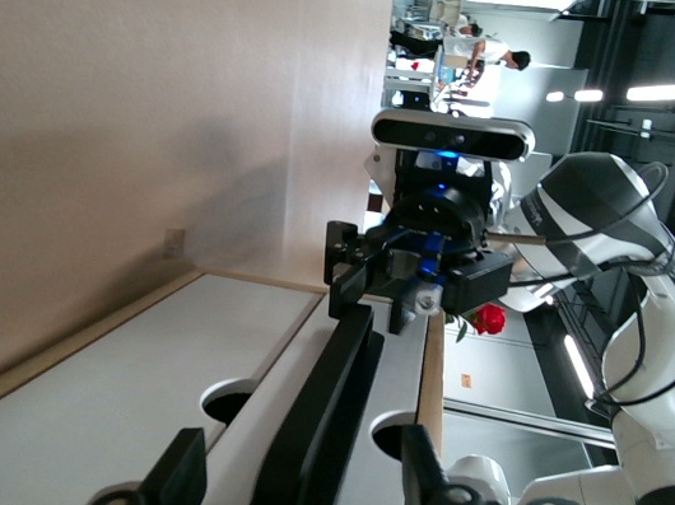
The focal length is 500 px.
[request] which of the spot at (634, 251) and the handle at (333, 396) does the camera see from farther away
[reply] spot at (634, 251)
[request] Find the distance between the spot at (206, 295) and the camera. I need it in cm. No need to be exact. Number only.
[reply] 36
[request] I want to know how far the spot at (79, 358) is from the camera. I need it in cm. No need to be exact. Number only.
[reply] 26
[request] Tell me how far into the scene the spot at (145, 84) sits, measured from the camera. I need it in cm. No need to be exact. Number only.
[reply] 31
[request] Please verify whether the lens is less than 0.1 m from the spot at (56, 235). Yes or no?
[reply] No.
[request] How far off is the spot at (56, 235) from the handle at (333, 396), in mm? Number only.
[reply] 171
